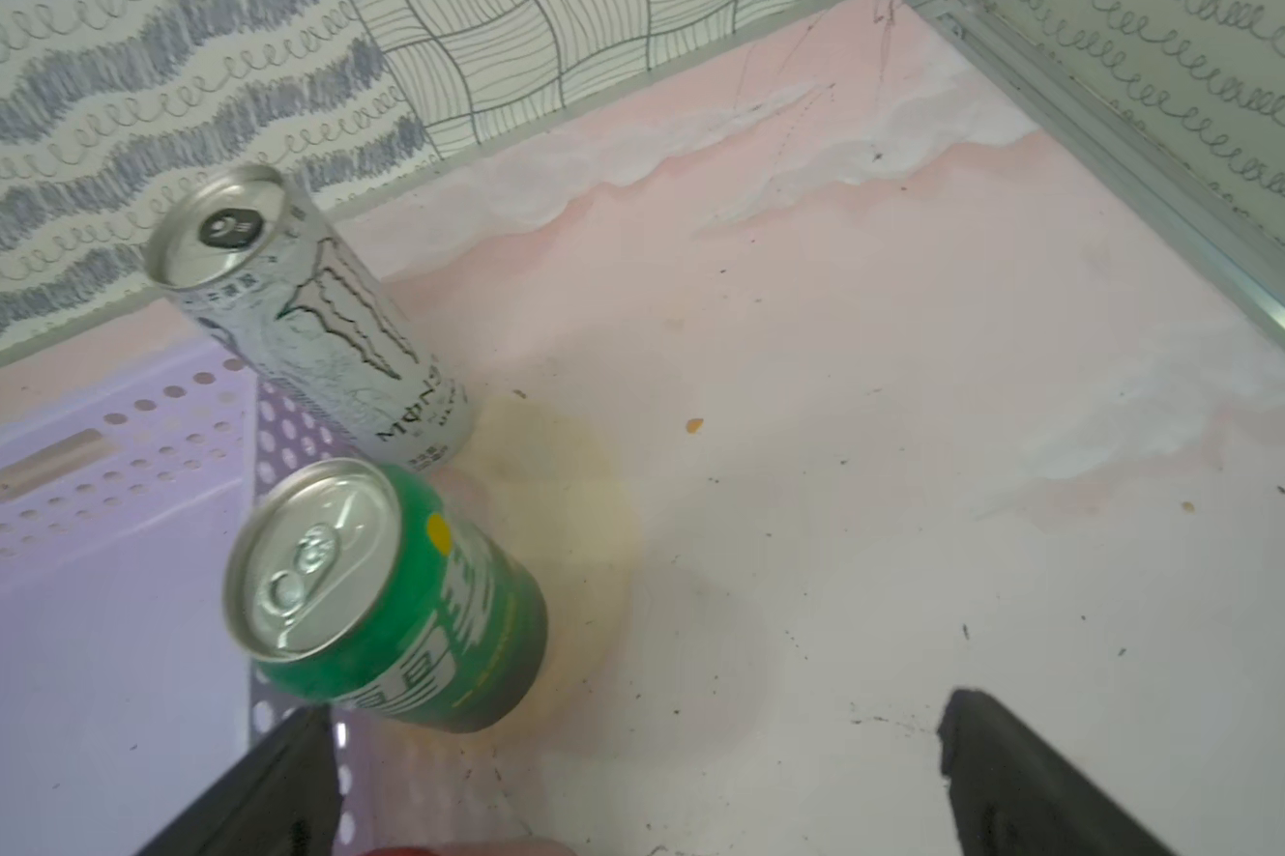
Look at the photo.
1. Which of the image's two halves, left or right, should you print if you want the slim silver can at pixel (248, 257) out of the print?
right
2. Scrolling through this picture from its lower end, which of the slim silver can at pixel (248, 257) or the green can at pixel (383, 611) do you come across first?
the green can
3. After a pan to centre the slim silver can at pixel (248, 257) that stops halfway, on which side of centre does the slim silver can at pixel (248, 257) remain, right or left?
left
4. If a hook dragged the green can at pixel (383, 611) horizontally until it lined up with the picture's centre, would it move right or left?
right
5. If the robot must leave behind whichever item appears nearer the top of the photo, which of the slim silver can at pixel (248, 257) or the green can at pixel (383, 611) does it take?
the green can
